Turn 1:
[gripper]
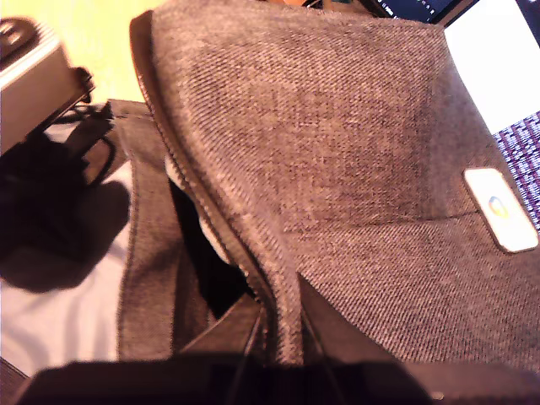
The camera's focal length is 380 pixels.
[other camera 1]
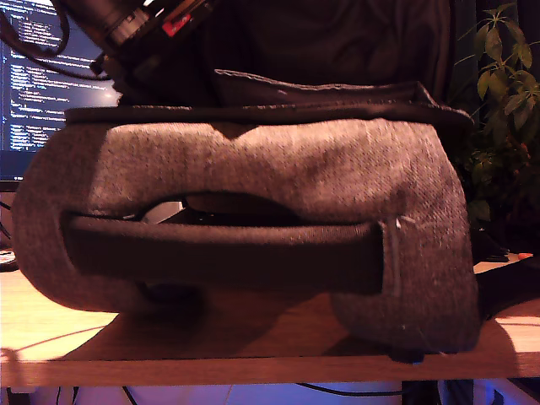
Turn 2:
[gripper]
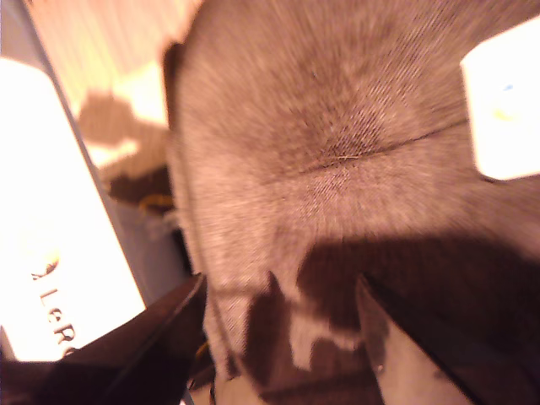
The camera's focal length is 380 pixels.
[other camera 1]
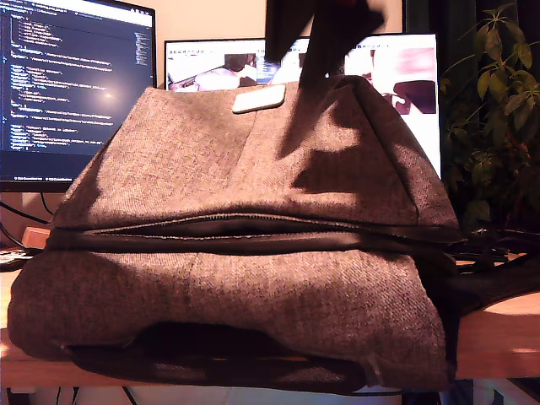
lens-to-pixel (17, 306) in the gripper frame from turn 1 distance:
10.3 in
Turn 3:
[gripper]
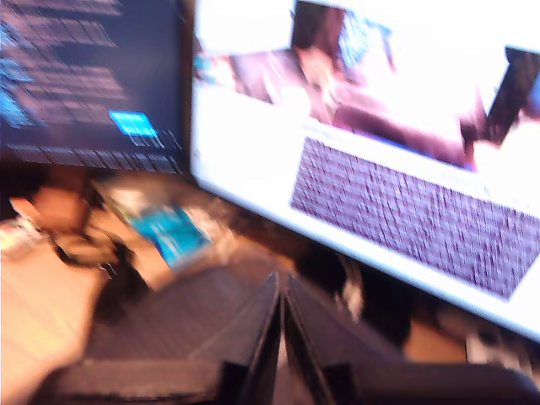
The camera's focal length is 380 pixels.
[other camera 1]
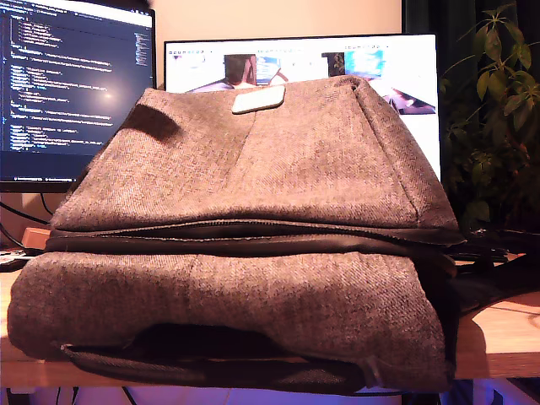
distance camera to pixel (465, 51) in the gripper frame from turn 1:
18.4 in
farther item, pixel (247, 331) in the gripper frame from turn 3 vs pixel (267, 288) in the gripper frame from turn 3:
pixel (267, 288) in the gripper frame from turn 3
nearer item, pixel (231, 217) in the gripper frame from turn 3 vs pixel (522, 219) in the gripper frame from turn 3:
pixel (522, 219) in the gripper frame from turn 3
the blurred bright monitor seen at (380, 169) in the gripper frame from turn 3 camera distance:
15.9 in
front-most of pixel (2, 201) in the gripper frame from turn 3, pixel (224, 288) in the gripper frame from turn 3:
pixel (224, 288) in the gripper frame from turn 3
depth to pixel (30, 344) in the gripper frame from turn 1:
10.1 in
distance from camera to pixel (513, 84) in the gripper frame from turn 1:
16.9 in
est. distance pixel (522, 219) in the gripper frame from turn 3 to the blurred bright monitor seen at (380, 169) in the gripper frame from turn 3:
5.4 in
